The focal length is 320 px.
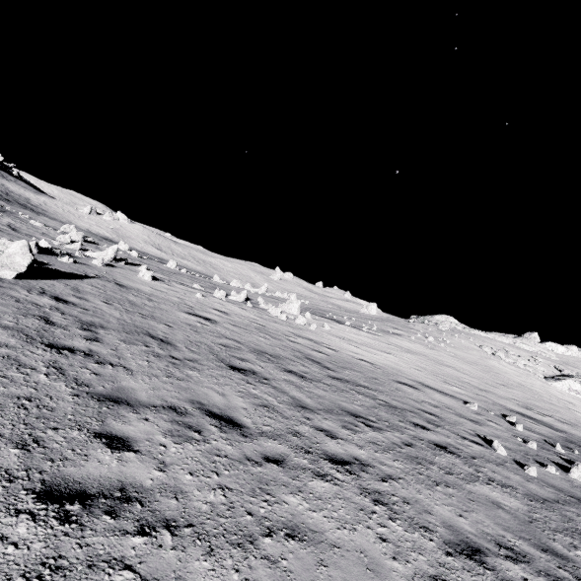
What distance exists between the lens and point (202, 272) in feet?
231

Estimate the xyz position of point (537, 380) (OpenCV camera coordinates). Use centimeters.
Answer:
(2541, 929, 3177)

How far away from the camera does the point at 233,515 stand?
365 cm

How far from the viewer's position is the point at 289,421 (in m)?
6.68

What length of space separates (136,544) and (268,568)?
1271mm

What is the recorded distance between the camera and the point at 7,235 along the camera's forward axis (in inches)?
756

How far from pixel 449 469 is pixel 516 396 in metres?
19.9

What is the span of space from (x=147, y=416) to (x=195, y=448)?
3.30 ft

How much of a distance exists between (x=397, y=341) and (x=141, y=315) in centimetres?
2209

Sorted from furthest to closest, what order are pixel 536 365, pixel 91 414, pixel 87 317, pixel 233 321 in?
pixel 536 365 > pixel 233 321 > pixel 87 317 > pixel 91 414

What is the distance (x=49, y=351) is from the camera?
242 inches

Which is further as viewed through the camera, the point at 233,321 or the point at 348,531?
the point at 233,321

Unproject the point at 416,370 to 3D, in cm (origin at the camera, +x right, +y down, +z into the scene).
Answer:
(751, 477, 1852)

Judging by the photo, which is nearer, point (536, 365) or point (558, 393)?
point (558, 393)

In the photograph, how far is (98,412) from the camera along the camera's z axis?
4732 millimetres

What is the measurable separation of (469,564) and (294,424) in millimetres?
3459

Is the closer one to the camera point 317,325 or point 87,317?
point 87,317

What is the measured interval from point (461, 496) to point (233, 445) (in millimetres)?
4472

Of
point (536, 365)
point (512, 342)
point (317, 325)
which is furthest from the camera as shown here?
point (512, 342)

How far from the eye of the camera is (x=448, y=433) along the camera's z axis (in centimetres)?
945

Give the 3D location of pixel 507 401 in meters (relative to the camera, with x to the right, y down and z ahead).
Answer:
(13.10, 6.75, 18.68)

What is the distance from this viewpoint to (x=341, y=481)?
16.7 feet

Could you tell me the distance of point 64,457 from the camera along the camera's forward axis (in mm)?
3676
